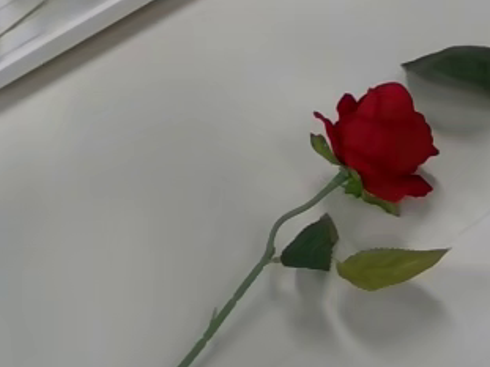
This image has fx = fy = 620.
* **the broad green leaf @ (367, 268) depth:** 38.6cm
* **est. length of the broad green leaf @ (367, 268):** 5.6cm
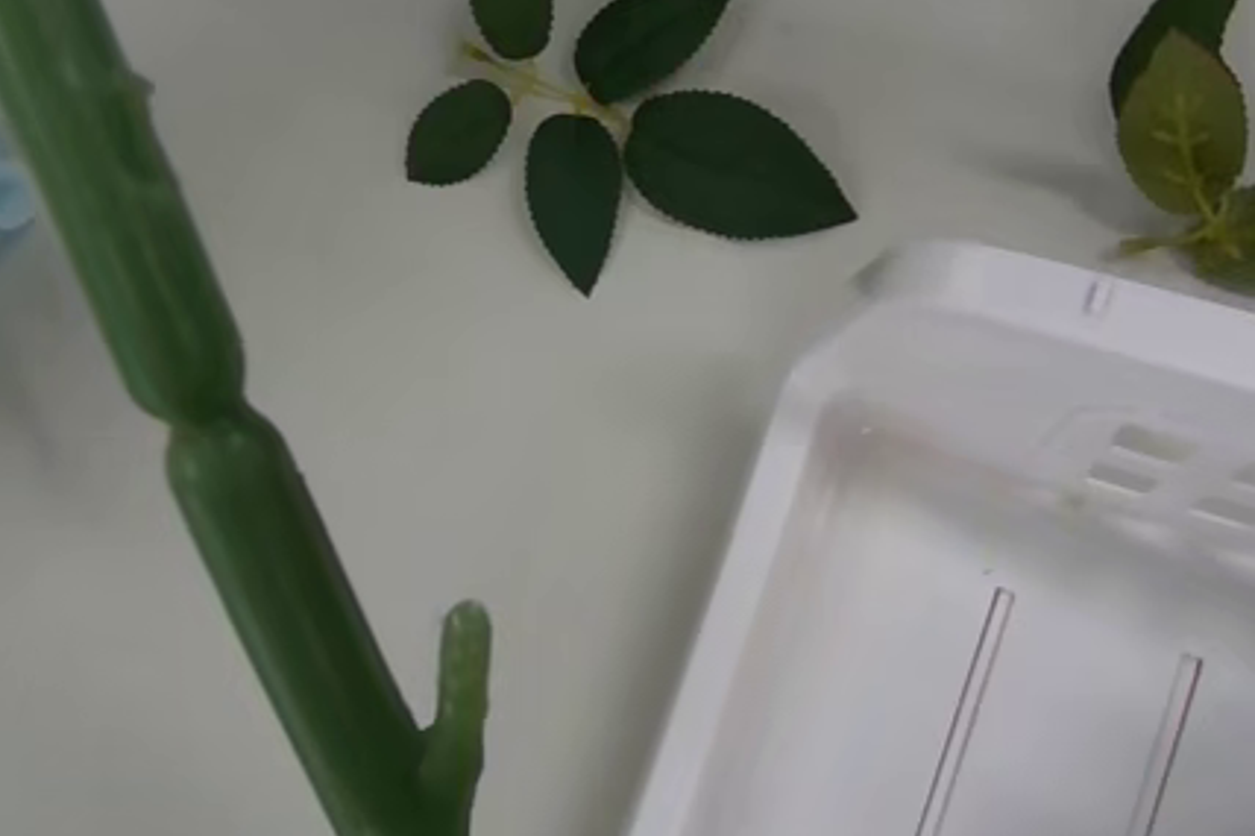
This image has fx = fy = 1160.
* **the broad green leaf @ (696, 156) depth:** 36.3cm
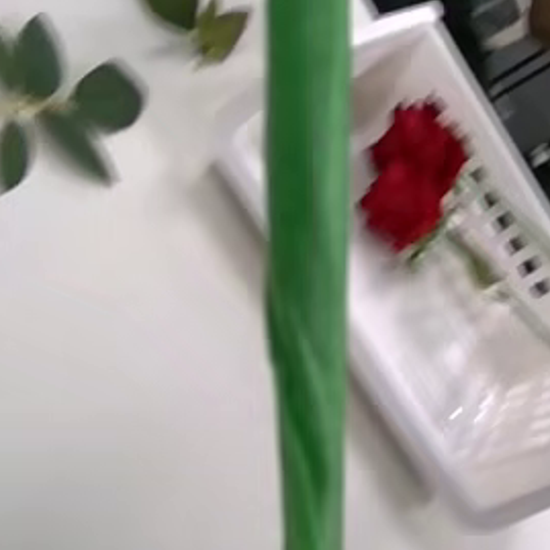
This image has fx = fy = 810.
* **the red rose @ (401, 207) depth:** 66.1cm
